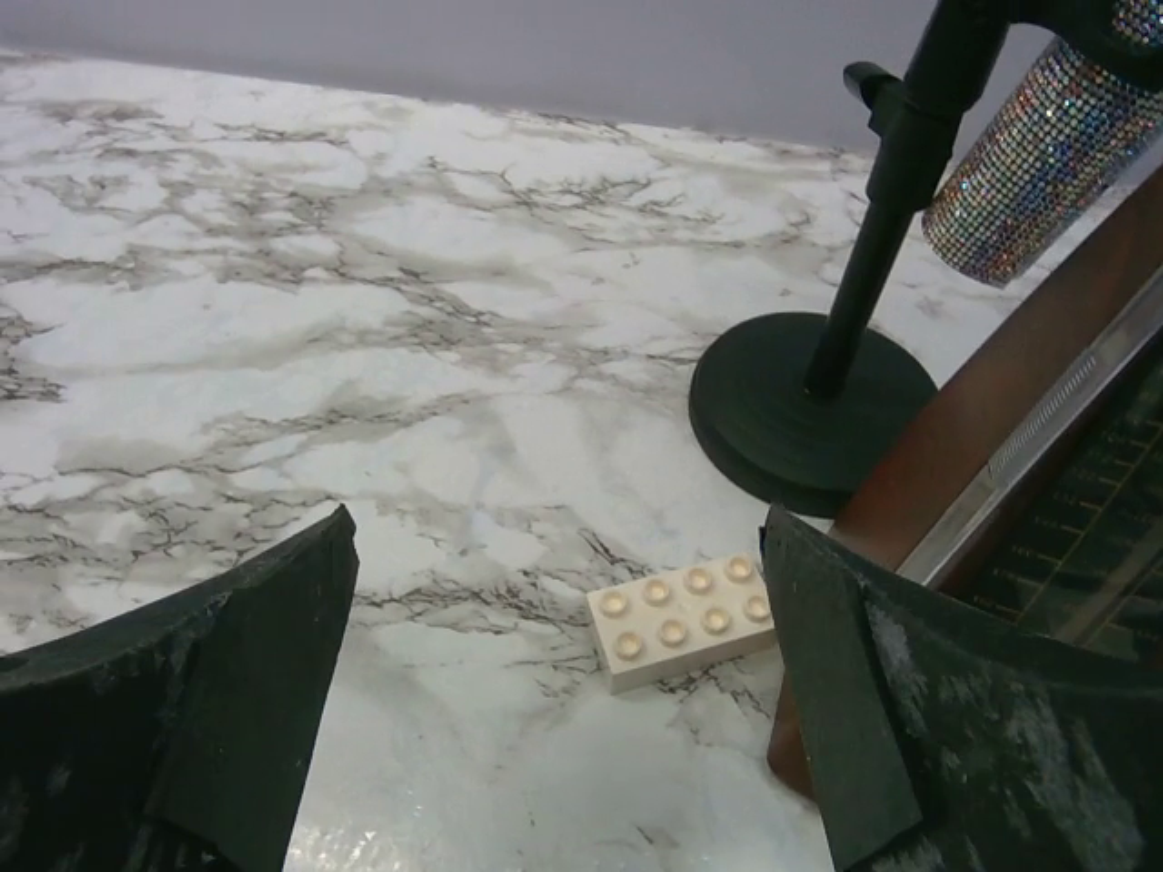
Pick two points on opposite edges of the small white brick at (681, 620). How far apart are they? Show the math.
Real size ≈ 3.5 cm
Endpoints: (668, 572), (696, 670)
Size in pixels = √((696 − 668)² + (670 − 572)²) = 102 px
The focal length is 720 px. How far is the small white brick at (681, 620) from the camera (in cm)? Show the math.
Depth = focal length × real size / size in pixels = 720 × 3.5 / 102 = 24.7 cm
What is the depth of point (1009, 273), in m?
0.23
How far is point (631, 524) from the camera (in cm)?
29.6
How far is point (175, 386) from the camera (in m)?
0.34
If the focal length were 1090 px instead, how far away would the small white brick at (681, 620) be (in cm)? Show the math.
Depth = focal length × real size / size in pixels = 1090 × 3.5 / 102 = 37.4 cm
